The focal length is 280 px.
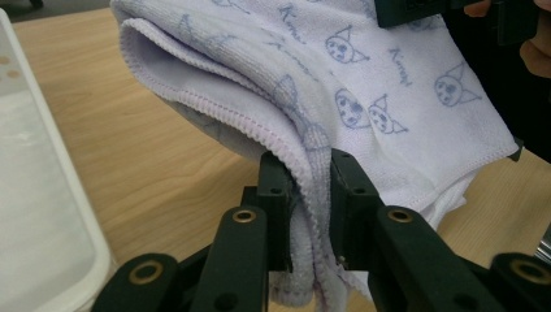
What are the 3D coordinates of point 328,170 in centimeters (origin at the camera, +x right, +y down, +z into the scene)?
(1.8, 0.5, 9.6)

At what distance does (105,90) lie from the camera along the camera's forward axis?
0.320 metres

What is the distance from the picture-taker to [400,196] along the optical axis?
0.484ft

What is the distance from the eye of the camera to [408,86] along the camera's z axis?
0.184 meters

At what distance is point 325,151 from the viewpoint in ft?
0.316

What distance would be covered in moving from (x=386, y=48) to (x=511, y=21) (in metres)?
0.074

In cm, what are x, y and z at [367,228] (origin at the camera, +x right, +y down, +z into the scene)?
(2.6, 2.0, 7.9)

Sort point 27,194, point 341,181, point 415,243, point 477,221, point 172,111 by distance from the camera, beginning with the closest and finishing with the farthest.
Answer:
1. point 415,243
2. point 341,181
3. point 27,194
4. point 477,221
5. point 172,111

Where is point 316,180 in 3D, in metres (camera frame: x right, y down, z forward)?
(0.014, 0.008, 0.095)

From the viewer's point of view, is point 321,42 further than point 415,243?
Yes

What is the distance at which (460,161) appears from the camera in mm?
175

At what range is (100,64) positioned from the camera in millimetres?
347

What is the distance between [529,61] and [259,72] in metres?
0.219

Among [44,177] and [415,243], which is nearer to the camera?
[415,243]

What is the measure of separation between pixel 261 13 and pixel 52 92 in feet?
0.909

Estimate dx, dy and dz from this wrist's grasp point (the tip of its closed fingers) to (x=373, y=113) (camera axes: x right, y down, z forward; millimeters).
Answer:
(50, -33, 59)

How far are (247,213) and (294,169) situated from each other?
0.081ft

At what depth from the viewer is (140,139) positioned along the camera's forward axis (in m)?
0.281

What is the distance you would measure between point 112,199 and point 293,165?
0.208 meters

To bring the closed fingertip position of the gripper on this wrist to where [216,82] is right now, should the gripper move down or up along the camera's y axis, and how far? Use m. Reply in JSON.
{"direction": "up", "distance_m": 0.034}

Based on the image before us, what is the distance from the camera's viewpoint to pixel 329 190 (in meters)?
0.095

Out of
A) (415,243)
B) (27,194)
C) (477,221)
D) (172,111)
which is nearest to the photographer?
(415,243)

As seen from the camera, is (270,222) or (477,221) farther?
(477,221)

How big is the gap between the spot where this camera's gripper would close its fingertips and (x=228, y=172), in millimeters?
165

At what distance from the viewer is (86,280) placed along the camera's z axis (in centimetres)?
12.7

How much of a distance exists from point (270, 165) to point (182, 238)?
0.164 m

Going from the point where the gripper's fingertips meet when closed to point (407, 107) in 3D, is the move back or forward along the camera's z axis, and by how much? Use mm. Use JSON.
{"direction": "forward", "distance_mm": 66}
